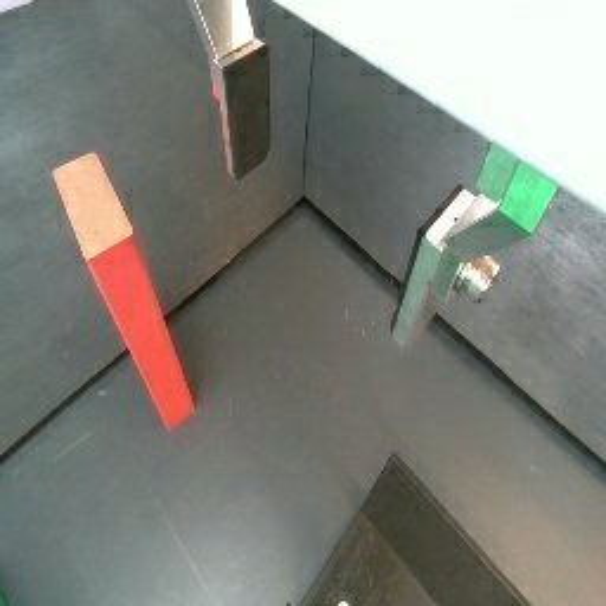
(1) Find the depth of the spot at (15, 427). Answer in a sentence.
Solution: The spot at (15, 427) appears at a camera distance of 28.1 cm.
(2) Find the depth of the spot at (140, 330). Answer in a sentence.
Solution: The spot at (140, 330) appears at a camera distance of 22.0 cm.
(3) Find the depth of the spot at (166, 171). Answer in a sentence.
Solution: The spot at (166, 171) appears at a camera distance of 33.2 cm.
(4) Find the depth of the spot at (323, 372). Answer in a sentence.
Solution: The spot at (323, 372) appears at a camera distance of 31.9 cm.
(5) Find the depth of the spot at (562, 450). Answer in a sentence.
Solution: The spot at (562, 450) appears at a camera distance of 28.8 cm.
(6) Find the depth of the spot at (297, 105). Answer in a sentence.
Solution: The spot at (297, 105) appears at a camera distance of 39.9 cm.
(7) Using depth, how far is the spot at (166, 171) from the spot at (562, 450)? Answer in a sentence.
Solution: The Euclidean distance from the spot at (166, 171) to the spot at (562, 450) measures 37.2 cm.
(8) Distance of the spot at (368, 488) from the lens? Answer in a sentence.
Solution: In this image, the depth of the spot at (368, 488) is roughly 27.5 cm.
